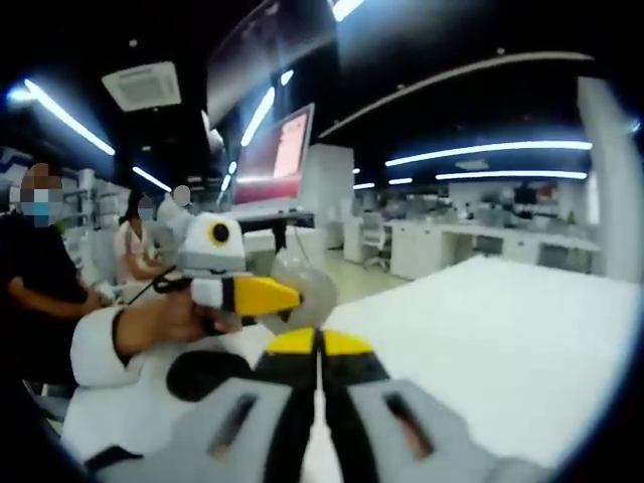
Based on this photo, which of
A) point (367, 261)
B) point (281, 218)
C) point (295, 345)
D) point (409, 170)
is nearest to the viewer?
point (295, 345)

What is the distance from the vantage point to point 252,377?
0.065m

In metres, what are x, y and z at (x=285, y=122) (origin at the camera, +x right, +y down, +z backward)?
(-0.090, -0.299, -0.480)

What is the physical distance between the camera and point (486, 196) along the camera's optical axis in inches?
148.77

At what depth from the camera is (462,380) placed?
0.156 meters

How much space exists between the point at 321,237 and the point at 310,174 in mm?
2861

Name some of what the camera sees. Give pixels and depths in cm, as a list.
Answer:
- small foil sachet [300,290]: 13.8 cm

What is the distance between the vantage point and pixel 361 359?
80 millimetres

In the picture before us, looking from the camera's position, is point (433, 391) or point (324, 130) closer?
point (433, 391)

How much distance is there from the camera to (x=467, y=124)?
2761 millimetres

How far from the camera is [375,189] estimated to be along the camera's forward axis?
17.715 feet

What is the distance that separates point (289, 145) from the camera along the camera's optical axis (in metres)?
0.449

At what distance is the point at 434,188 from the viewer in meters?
4.658

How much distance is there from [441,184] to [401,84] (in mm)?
3146

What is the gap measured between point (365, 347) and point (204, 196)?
5.357m

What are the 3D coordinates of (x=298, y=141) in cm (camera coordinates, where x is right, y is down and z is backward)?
(-4.8, -21.3, -42.7)

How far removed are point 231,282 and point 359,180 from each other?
5853mm

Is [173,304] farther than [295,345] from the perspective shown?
Yes
